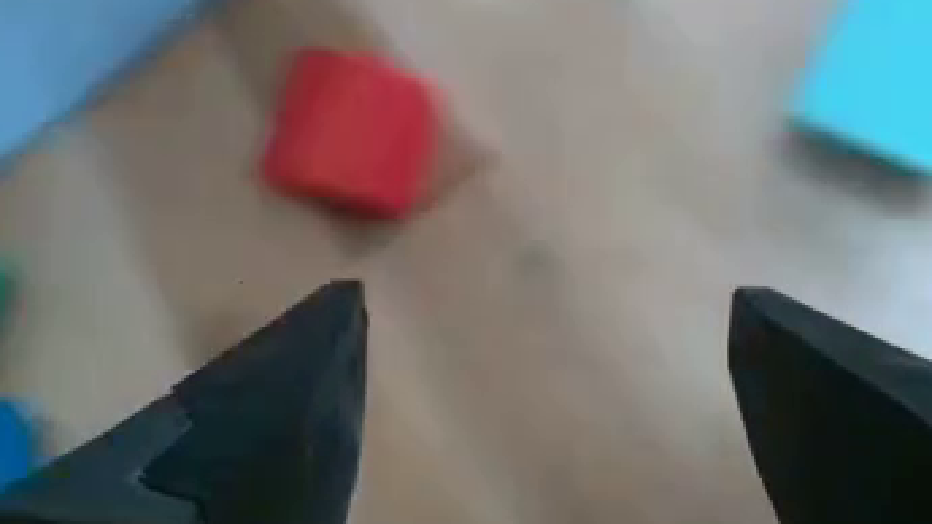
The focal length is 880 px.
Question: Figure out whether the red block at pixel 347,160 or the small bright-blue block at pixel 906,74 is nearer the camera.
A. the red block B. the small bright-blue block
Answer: B

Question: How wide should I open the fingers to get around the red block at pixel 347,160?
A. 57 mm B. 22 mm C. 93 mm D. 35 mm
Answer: D

